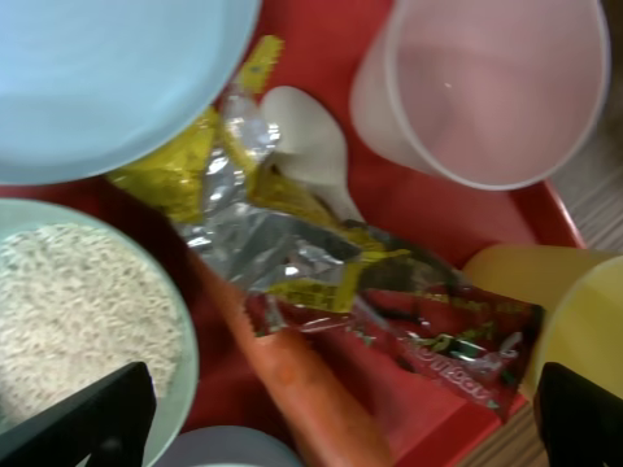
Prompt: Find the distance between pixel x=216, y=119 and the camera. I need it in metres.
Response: around 0.175 metres

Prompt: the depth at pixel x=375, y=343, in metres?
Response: around 0.149 metres

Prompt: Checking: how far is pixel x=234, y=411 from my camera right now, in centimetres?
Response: around 21.4 centimetres

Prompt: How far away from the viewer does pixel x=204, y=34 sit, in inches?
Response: around 7.2 inches

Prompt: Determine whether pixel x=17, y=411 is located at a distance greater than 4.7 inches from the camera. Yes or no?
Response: yes

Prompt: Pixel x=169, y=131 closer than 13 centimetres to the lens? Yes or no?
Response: no

